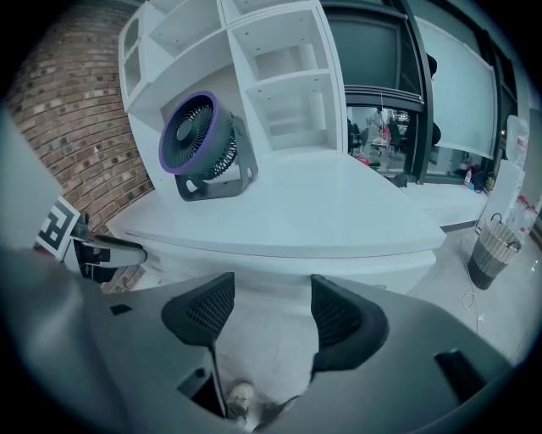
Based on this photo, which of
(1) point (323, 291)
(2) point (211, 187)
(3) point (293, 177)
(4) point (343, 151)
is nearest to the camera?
(1) point (323, 291)

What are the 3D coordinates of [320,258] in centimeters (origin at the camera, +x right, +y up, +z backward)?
(3.9, -3.7, -9.7)

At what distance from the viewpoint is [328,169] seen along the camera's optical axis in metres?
0.238

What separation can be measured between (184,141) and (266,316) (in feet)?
0.930

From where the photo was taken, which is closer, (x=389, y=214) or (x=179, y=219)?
(x=389, y=214)

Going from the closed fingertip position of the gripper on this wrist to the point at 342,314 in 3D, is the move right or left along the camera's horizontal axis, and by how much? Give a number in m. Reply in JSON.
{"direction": "right", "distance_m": 0.045}

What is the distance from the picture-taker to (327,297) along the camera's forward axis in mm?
68

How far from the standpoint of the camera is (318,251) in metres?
0.096

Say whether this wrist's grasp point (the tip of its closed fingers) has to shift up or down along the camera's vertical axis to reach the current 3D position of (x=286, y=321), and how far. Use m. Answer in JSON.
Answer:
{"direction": "down", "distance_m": 0.074}

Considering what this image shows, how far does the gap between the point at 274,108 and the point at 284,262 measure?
28.39 inches

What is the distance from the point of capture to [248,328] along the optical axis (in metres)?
0.127

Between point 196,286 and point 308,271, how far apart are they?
0.302 ft

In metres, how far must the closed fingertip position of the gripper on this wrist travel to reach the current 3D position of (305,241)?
0.046

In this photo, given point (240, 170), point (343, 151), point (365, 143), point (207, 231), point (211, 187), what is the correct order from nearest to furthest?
point (207, 231) < point (240, 170) < point (211, 187) < point (343, 151) < point (365, 143)

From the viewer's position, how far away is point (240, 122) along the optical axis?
184mm

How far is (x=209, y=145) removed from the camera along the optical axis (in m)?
0.155

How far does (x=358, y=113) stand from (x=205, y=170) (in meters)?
3.970

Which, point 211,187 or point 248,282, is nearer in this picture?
point 248,282

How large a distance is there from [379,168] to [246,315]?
1.482 metres

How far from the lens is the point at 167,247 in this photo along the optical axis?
0.152 meters

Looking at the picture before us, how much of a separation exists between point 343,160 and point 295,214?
9.94 inches

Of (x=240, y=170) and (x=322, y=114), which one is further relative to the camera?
(x=322, y=114)

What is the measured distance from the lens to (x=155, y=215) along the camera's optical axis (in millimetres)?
224

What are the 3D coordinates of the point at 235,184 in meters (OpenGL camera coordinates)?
(-0.073, 0.058, -0.250)

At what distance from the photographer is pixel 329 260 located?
0.313ft

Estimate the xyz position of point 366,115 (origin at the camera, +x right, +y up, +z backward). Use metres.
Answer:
(2.366, 2.446, -2.327)

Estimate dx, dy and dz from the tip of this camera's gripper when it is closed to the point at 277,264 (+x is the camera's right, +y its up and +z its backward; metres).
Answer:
(0.012, 0.008, -0.002)
